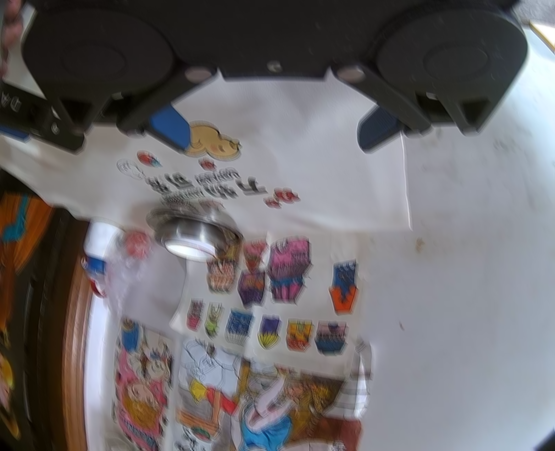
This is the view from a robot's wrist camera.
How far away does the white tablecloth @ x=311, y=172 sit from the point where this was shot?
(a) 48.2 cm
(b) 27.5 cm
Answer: b
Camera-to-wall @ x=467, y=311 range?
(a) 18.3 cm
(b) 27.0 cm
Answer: b
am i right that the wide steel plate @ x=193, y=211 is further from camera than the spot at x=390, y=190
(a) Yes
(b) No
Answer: a
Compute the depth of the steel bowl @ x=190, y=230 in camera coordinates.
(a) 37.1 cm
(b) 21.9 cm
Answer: a
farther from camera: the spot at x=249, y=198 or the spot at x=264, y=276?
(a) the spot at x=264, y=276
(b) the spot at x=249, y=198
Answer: a
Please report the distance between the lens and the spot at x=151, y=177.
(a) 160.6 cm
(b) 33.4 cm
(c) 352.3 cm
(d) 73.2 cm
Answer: b
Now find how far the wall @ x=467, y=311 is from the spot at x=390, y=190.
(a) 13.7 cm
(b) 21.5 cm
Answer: b
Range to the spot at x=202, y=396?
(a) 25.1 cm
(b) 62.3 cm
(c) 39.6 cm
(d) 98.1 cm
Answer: c
